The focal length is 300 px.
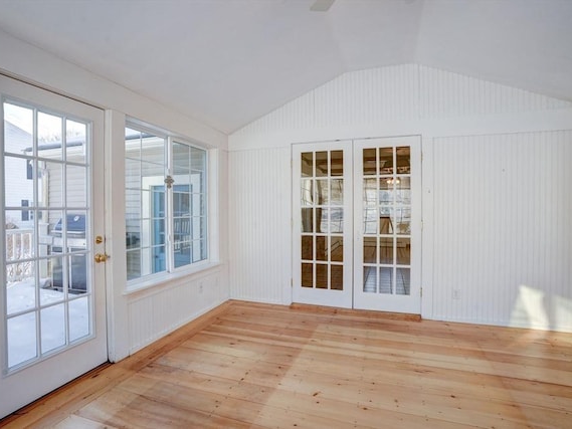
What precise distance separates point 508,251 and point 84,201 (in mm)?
4270

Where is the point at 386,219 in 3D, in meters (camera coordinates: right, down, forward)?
(1.27, 0.06, 3.76)

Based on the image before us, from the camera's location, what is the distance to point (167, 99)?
9.98ft

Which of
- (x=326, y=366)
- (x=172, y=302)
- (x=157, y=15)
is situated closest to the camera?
(x=157, y=15)

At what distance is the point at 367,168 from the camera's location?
12.5 ft

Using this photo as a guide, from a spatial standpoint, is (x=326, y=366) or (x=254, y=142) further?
(x=254, y=142)

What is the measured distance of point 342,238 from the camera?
12.9ft

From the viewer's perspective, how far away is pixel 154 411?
6.50 ft

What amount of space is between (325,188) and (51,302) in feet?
10.0

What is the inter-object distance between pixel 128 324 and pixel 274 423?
1648 millimetres

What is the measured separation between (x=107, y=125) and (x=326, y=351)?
9.31 feet

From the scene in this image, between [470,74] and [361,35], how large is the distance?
134 centimetres

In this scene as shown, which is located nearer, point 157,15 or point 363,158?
point 157,15

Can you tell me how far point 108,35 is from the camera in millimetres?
2074

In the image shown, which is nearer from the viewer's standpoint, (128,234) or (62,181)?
(62,181)

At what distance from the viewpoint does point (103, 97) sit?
8.12 feet

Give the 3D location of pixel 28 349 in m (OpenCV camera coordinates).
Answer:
(-1.76, 0.92, 2.02)

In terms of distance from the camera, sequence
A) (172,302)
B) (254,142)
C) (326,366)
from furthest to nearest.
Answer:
1. (254,142)
2. (172,302)
3. (326,366)

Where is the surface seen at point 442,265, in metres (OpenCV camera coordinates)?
(1.87, 0.61, 3.55)

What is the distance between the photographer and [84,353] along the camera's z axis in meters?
2.40

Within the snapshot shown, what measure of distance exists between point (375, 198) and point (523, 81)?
1896 mm

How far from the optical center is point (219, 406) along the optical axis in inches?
80.0

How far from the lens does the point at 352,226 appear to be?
388 cm
